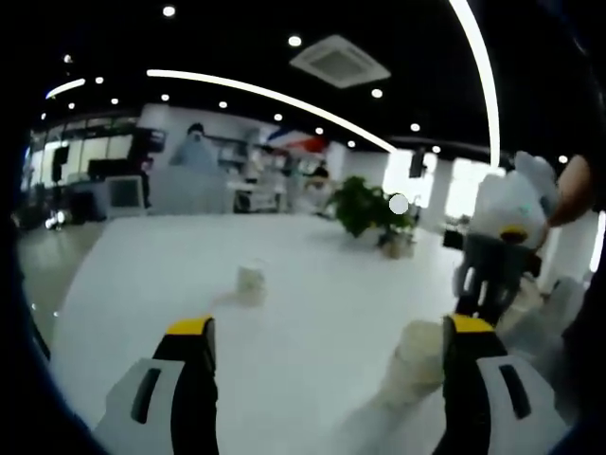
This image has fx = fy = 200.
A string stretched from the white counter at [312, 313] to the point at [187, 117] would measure 526 cm.
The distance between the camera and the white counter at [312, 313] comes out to 38 cm.
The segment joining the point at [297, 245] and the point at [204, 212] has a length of 61 cm.
